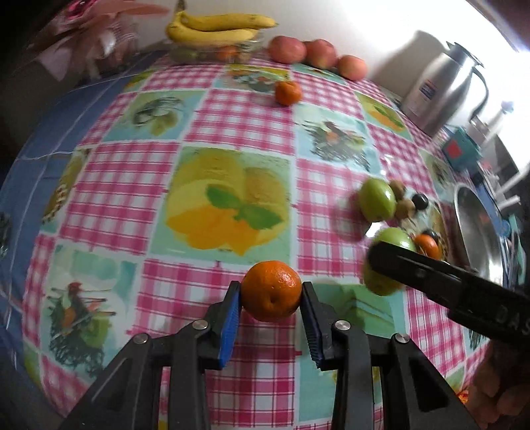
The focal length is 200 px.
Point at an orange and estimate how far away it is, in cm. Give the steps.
Pixel: (271, 287)
Opposite edges: (240, 291), (301, 291)
Span in the image = 301 − 240 = 61 px
Physical span ≈ 3.4 cm
Depth = focal length × physical span ÷ span in the image = 200 × 3.4 ÷ 61 = 11.1 cm
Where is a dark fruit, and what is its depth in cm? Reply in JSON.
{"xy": [420, 200], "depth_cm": 20.2}
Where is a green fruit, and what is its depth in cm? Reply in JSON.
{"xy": [376, 194], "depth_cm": 16.5}
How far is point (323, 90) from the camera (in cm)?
28.1
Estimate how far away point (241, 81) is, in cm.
25.1
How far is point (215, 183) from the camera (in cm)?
17.6
